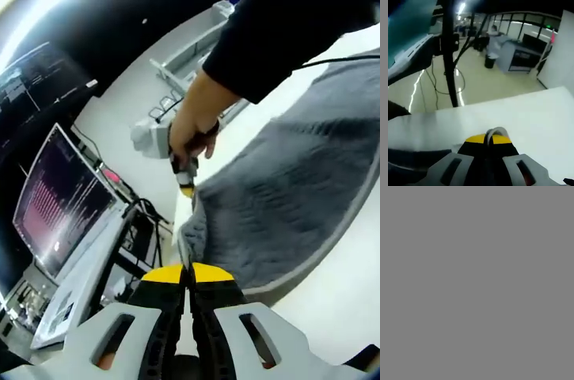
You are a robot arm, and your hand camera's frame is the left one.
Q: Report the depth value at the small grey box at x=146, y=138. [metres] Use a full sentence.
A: The camera is separated from the small grey box at x=146, y=138 by 0.273 metres.
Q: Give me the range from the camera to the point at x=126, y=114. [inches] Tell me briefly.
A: The depth of the point at x=126, y=114 is 97.1 inches.
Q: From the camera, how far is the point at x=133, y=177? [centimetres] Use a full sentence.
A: From the viewpoint of this photo, the point at x=133, y=177 is 262.7 centimetres away.
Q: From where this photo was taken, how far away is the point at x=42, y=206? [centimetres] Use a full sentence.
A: The distance from the camera to the point at x=42, y=206 is 27.6 centimetres.
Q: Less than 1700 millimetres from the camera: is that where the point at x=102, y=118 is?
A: nope
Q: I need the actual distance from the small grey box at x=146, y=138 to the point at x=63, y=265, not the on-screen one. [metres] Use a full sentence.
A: In the real scene, the small grey box at x=146, y=138 and the point at x=63, y=265 are separated by 0.369 metres, point to point.
